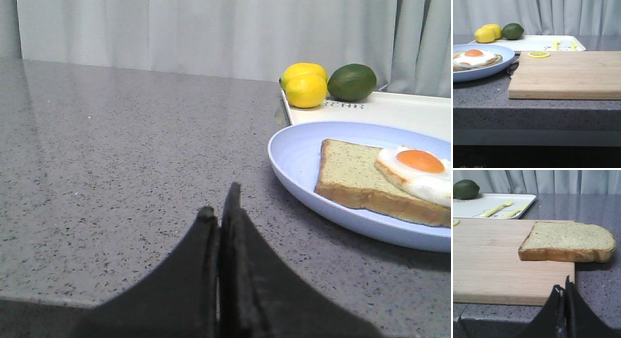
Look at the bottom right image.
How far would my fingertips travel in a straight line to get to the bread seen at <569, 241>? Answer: ~15.5 cm
